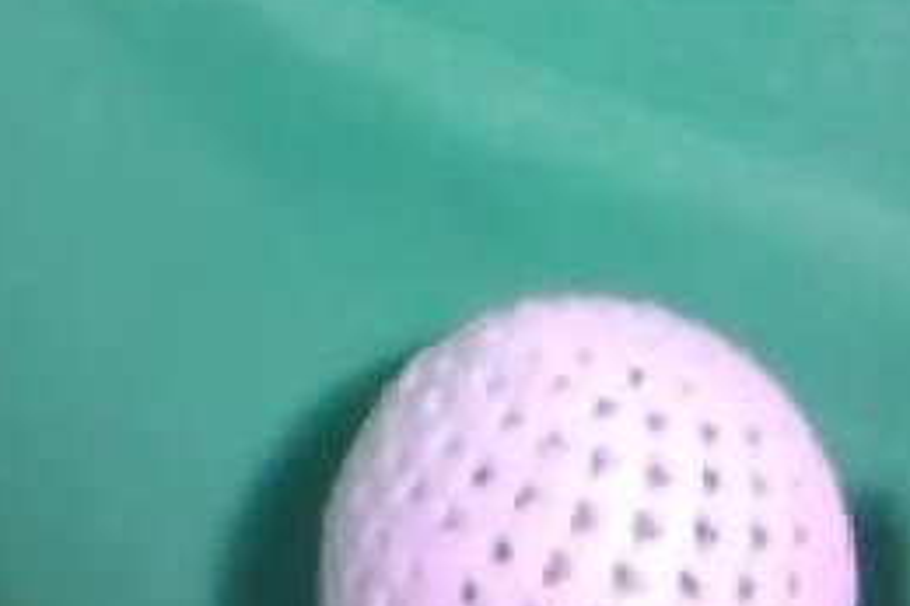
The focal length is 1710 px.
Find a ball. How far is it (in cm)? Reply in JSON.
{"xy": [589, 583], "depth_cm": 12.2}
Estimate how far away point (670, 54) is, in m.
0.166
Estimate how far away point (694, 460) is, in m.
0.126
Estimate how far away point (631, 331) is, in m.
0.132
